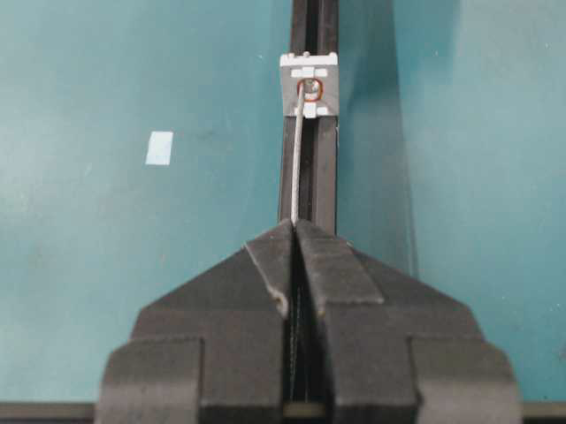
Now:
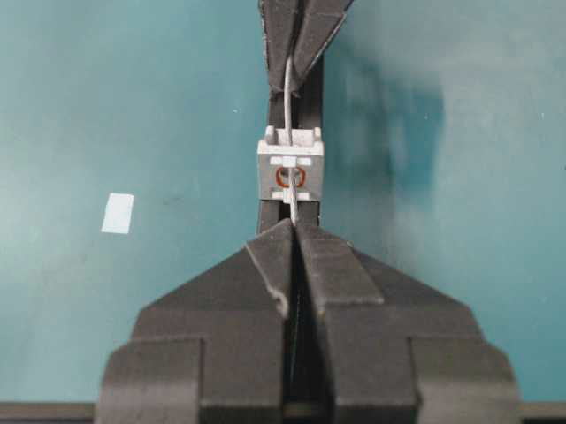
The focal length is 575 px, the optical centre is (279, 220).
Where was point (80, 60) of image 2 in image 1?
[120, 22]
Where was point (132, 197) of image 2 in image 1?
[171, 134]
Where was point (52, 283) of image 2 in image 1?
[105, 209]
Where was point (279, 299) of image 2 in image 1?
on the gripper
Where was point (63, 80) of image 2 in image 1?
[105, 40]
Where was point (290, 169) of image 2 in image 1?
[309, 80]
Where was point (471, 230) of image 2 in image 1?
[480, 149]
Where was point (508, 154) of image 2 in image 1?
[513, 81]
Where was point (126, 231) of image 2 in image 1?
[167, 163]
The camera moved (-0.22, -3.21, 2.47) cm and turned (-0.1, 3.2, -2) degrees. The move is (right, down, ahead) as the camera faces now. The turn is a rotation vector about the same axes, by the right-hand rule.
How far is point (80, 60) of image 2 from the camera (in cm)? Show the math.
In image 1: (120, 22)
Lens distortion: small
Without the rotation = (120, 22) rotated by (0.1, -3.2, 2) degrees = (92, 11)
Disparity in y = 11 - 60 = -49 px
Pixels from centre = 11 - 220 = -209 px
Depth = (focal length * move down - pixels from centre * move ahead) / disparity = (575 * (-3.21) - (-209) * 2.47) / (-49) = (-1845.75 - (-516.23)) / (-49) = -1329.52 / (-49) = 27.1 cm
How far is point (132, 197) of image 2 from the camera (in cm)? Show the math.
In image 1: (171, 134)
Lens distortion: small
Without the rotation = (171, 134) rotated by (0.1, -3.2, 2) degrees = (140, 128)
Disparity in y = 128 - 197 = -69 px
Pixels from centre = 128 - 220 = -92 px
Depth = (focal length * move down - pixels from centre * move ahead) / disparity = (575 * (-3.21) - (-92) * 2.47) / (-69) = (-1845.75 - (-227.24)) / (-69) = -1618.51 / (-69) = 23.5 cm
